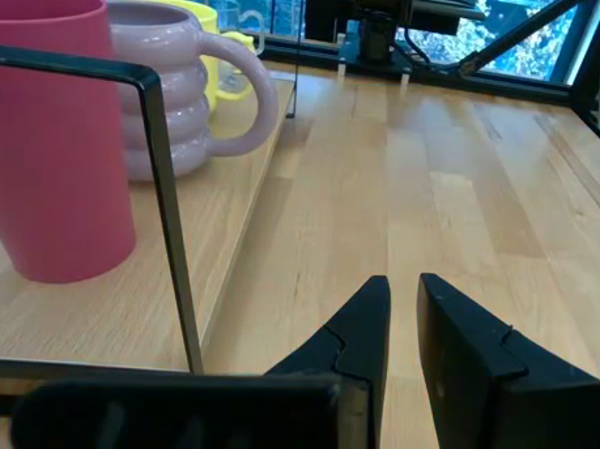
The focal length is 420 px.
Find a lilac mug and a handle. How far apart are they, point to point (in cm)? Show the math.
Lilac mug: pixel (162, 42), depth ≈ 24.4 cm
Handle: pixel (222, 48), depth ≈ 26.8 cm
Offset across the image ≈ 2.8 cm
Depth offset = 26.8 − 24.4 = 2.4 cm
Distance = √(offset across the image² + depth offset²) = √(2.8² + 2.4²) = 3.7 cm
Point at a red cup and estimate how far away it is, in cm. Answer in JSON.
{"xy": [32, 142], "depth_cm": 16.9}
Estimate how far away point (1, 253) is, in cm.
23.2
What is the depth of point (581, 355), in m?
0.292
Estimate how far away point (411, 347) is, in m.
0.276
